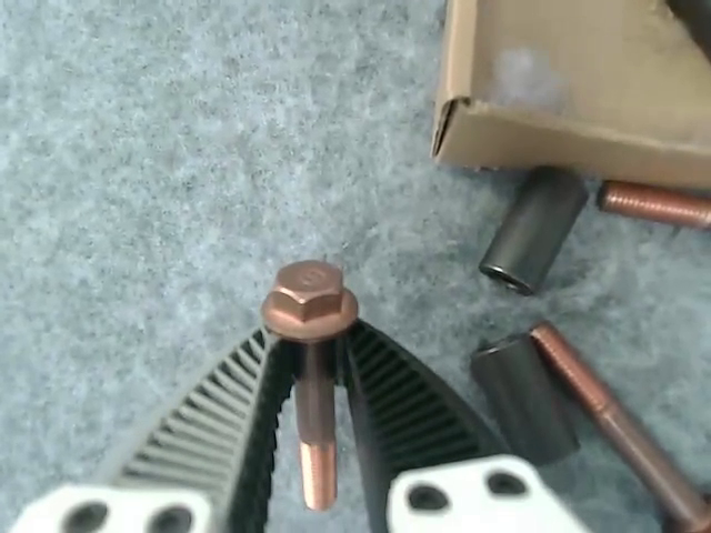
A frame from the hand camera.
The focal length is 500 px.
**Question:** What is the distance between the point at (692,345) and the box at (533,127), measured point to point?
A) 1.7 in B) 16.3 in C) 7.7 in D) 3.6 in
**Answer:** D) 3.6 in

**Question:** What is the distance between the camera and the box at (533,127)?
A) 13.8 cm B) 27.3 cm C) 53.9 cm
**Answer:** A) 13.8 cm

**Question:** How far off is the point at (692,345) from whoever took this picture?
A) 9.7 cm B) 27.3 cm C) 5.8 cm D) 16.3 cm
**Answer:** D) 16.3 cm

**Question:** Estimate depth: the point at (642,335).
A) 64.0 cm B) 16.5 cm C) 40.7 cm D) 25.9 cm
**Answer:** B) 16.5 cm

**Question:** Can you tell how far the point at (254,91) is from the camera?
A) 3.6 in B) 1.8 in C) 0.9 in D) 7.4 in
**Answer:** D) 7.4 in

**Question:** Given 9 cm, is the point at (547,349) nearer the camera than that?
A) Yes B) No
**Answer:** B) No

